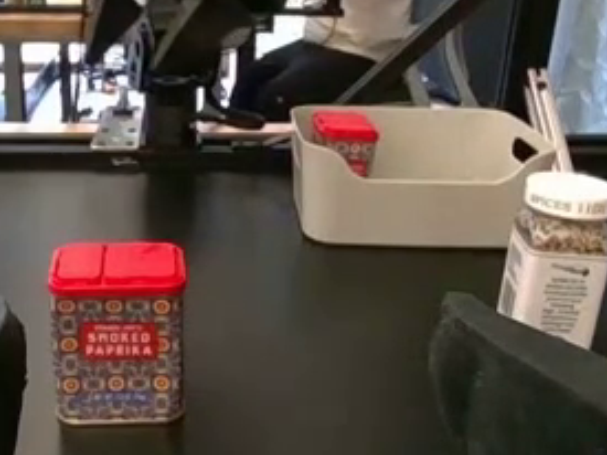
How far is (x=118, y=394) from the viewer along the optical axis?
337 mm

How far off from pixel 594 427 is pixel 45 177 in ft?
1.898

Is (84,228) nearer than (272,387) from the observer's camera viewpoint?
No

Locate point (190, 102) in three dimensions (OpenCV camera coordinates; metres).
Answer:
(-0.109, -0.120, 0.683)

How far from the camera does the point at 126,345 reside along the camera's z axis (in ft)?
1.089

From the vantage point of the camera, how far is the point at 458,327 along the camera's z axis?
0.343ft

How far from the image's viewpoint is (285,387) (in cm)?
36.7

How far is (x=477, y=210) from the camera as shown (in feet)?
1.841

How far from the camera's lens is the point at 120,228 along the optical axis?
0.512 meters

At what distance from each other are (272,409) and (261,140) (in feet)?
1.381

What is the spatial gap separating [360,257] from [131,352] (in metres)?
0.211

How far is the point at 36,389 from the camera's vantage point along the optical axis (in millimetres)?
341

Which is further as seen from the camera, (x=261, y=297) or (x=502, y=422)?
(x=261, y=297)

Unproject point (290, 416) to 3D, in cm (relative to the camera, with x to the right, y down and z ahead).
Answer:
(-0.8, 9.0, 34.6)

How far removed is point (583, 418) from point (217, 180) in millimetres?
553

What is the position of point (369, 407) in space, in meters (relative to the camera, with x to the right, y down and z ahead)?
(0.030, 0.087, 0.361)

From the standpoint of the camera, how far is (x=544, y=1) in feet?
2.541

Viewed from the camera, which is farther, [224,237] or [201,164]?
[201,164]

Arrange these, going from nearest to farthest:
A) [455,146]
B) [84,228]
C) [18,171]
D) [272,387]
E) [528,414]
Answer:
[528,414]
[272,387]
[84,228]
[18,171]
[455,146]

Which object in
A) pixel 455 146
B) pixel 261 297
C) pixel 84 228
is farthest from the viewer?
pixel 455 146

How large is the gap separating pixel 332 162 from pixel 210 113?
22.2 centimetres

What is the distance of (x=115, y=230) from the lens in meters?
0.507
